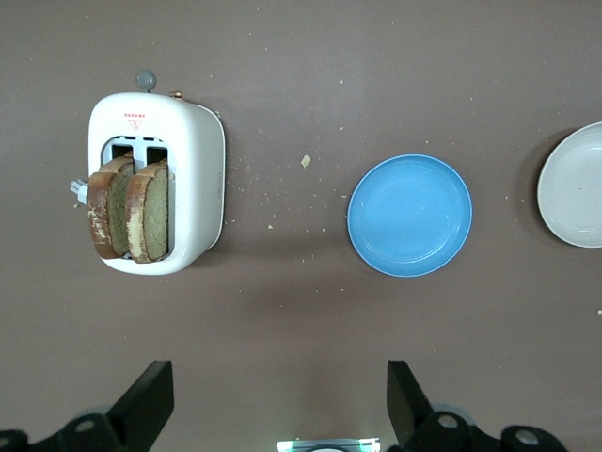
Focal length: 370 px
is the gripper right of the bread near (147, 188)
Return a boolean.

True

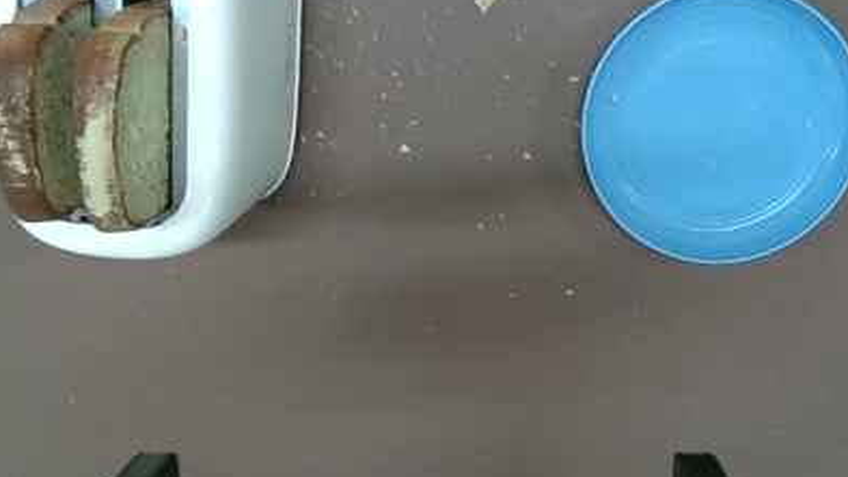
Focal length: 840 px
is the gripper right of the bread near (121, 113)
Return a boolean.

True

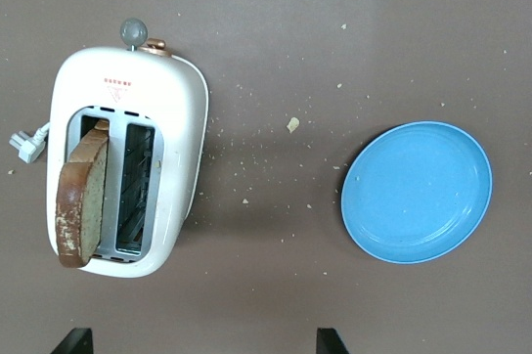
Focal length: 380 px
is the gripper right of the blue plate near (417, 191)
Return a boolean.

False

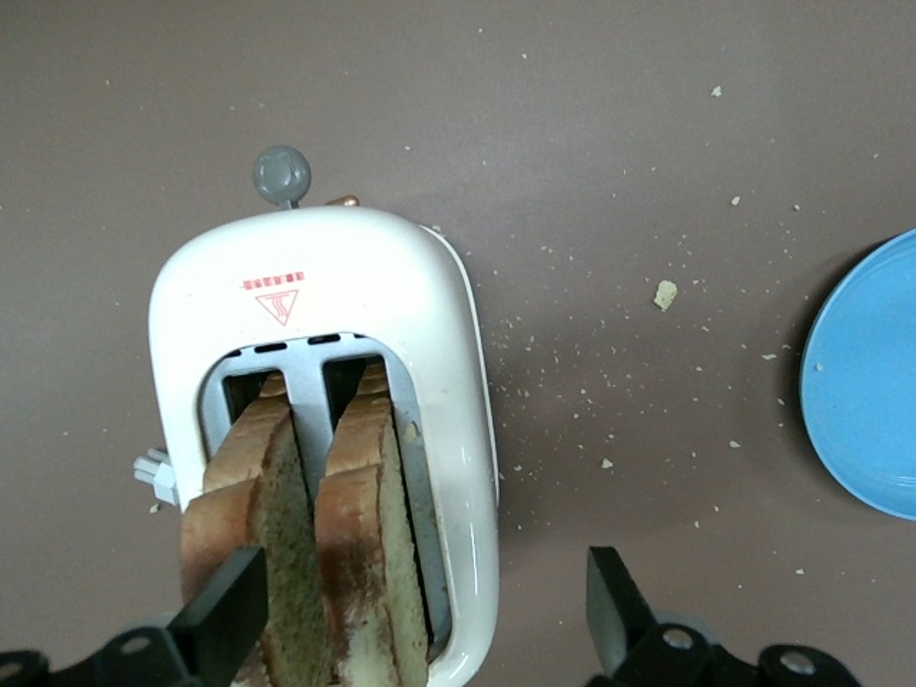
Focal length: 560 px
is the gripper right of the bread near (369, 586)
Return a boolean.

True

